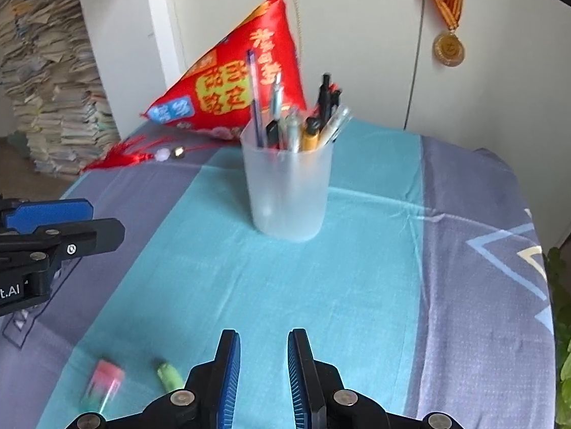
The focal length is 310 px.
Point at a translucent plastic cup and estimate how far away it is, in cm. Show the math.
Position in the image: (289, 184)
Endpoints: (246, 177), (328, 190)
Span in pixels = √((328 - 246)² + (190 - 177)²) = 83 px
True span ≈ 6.6 cm
Distance = focal length · true span / span in pixels = 310 · 6.6 / 83 = 24.7 cm
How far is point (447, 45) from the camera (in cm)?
38.9
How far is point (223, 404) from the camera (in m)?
0.077
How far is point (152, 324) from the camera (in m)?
0.231
